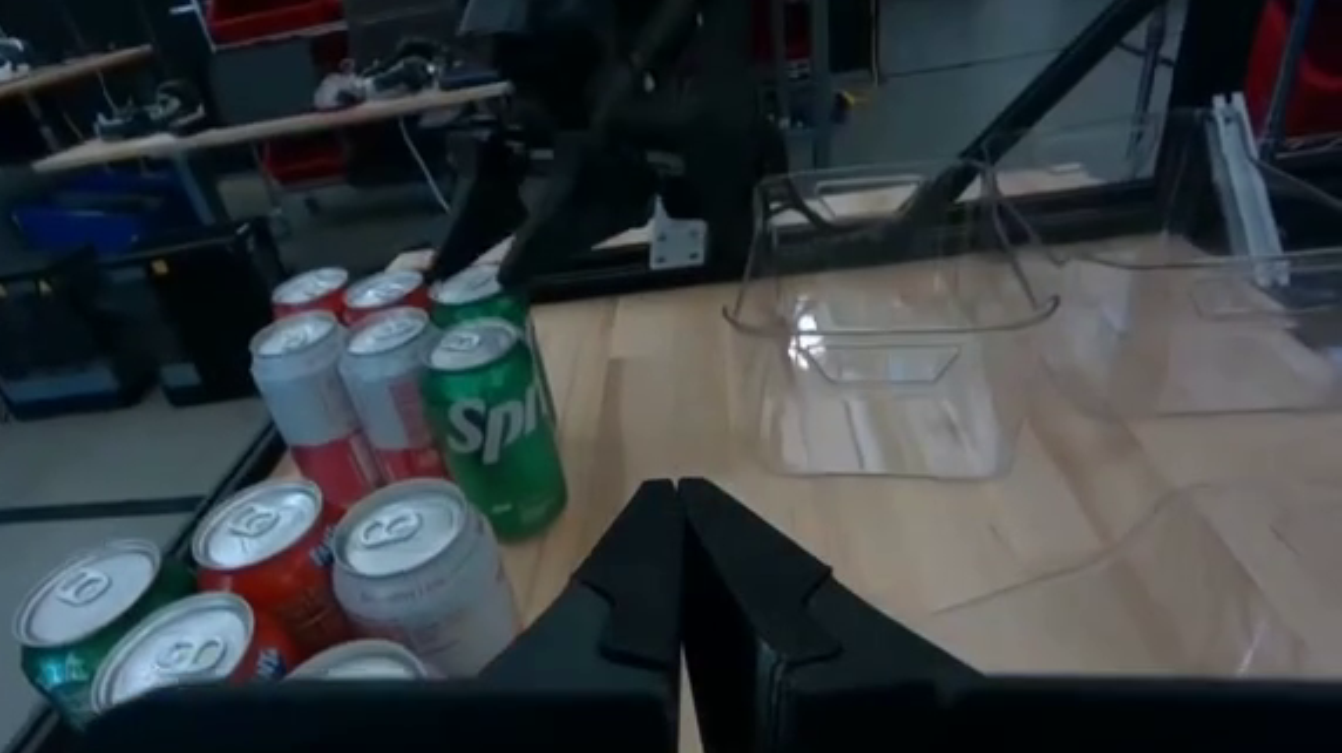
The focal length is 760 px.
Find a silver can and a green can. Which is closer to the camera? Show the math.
Silver can: at (421, 578), depth: about 27.9 cm
Green can: at (484, 388), depth: about 40.5 cm
Compare the depths: 27.9 < 40.5
Closer to the camera: silver can
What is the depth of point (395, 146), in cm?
297.2
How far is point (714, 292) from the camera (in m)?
0.688
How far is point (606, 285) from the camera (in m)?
0.725
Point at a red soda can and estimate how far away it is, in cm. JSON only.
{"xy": [390, 343], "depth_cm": 44.0}
